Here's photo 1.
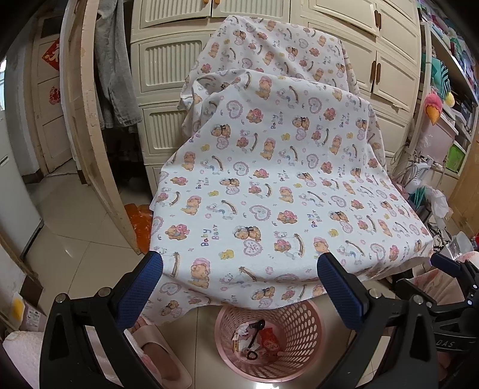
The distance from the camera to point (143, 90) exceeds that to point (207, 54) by 4 inches.
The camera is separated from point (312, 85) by 12 inches.
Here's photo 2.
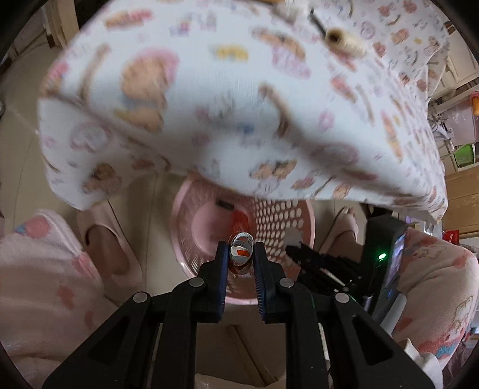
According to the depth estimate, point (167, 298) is 3 inches from the camera.
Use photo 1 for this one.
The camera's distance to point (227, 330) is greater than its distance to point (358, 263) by 7 inches.
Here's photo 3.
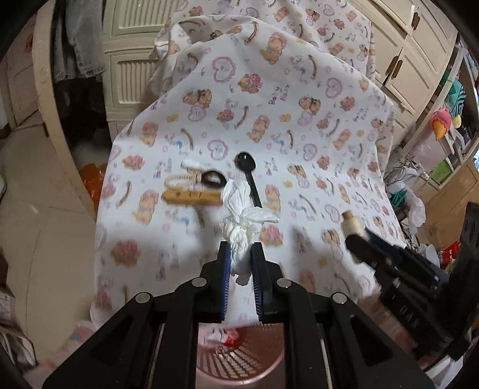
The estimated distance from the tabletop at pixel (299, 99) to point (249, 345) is 23 inches.
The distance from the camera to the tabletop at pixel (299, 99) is 9 inches.
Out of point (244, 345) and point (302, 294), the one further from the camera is point (244, 345).
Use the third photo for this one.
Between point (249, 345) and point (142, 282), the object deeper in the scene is point (249, 345).
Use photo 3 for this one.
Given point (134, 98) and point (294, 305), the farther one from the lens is point (134, 98).
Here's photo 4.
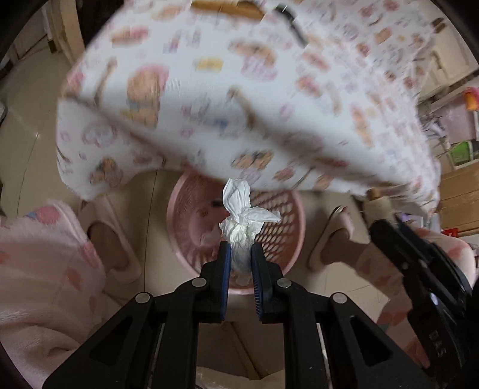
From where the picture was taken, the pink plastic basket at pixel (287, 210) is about 14 inches away.
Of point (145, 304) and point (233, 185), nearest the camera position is point (145, 304).
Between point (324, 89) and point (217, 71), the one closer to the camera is point (217, 71).
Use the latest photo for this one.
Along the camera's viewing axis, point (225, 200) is 6 inches out.
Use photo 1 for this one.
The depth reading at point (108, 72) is 15 inches.
